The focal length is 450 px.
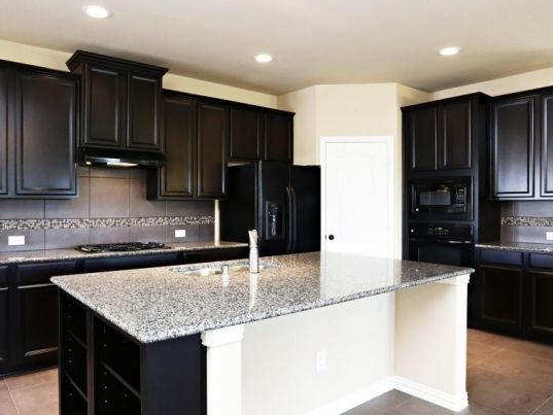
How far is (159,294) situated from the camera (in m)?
1.96

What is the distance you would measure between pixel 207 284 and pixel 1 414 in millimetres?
1658

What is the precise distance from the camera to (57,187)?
3655 mm

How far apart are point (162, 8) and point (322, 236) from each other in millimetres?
2937

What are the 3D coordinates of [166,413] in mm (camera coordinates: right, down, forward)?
(-362, 676, 1466)

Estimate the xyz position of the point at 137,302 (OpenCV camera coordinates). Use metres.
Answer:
(-0.56, 0.38, 1.79)

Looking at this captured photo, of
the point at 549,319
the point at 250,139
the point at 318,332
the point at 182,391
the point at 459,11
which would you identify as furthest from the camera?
the point at 250,139

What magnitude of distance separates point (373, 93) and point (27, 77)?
3.43m

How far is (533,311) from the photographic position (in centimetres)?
415

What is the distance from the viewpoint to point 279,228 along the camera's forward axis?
4.70 metres

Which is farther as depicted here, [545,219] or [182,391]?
[545,219]

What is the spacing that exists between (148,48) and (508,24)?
285 centimetres

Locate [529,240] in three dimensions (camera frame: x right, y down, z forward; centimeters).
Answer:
(263, 34, 474)

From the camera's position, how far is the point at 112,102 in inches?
151

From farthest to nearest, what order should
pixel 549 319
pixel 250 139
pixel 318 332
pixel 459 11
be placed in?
pixel 250 139
pixel 549 319
pixel 459 11
pixel 318 332

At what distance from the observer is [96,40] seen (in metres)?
3.63

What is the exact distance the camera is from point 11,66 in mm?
3432

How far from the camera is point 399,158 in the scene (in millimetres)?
5094

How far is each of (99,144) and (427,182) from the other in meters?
3.32

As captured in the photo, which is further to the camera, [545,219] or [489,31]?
[545,219]

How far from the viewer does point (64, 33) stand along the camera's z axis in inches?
137

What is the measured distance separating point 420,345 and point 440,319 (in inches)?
9.7

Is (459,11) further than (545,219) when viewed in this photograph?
No
